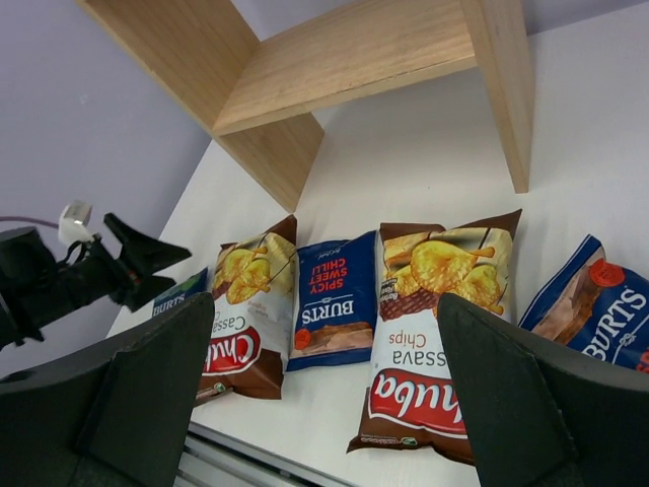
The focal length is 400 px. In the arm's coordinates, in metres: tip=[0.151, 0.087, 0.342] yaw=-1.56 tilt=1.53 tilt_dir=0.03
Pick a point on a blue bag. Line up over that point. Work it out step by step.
Blue bag: at (591, 308)
Going straight down, the gripper lands at: (504, 447)
Error right in the image ≈ 0.115 m
Error up in the image ≈ 0.104 m
Image right, in the arm's axes = (cos(yaw), sin(yaw)) = (cos(-1.56), sin(-1.56)) = (0.011, -1.000)
Image up, in the arm's axes = (-sin(yaw), cos(yaw)) = (1.000, 0.011)
Move = error right * image right + error up * image up = 0.115 * (0.011, -1.000) + 0.104 * (1.000, 0.011) = (0.105, -0.114) m
Target = tip + move = (0.151, 0.087) + (0.105, -0.114) = (0.256, -0.027) m
Length of the move = sqrt(0.105^2 + (-0.114)^2) = 0.155 m
Lined up to begin with (within 0.02 m)? 0.155 >= 0.02, so no
